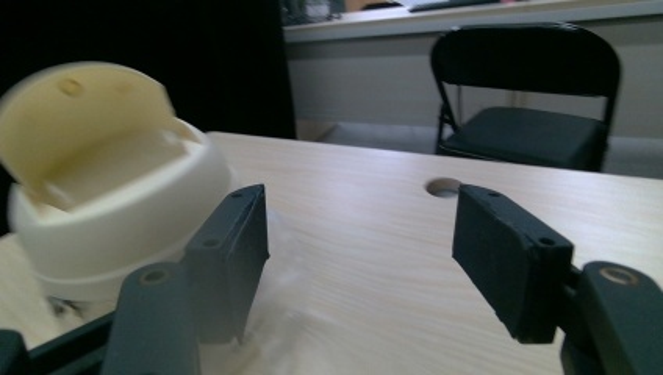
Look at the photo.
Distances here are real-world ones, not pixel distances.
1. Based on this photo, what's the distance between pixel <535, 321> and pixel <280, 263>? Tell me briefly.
The estimated distance from pixel <280, 263> to pixel <535, 321> is 311 millimetres.
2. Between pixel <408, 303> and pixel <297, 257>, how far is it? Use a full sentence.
The vector from pixel <297, 257> to pixel <408, 303> has a length of 127 millimetres.
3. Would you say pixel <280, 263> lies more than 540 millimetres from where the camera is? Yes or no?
no
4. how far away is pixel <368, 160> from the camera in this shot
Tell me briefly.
The camera is separated from pixel <368, 160> by 536 millimetres.
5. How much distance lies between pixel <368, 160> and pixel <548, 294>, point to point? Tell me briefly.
Straight-line distance, pixel <368, 160> to pixel <548, 294>: 472 millimetres.
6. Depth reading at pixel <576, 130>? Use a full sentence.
In this image, the depth of pixel <576, 130> is roughly 1065 millimetres.
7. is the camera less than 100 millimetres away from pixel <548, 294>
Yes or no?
yes
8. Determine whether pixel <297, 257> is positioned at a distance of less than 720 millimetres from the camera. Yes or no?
yes
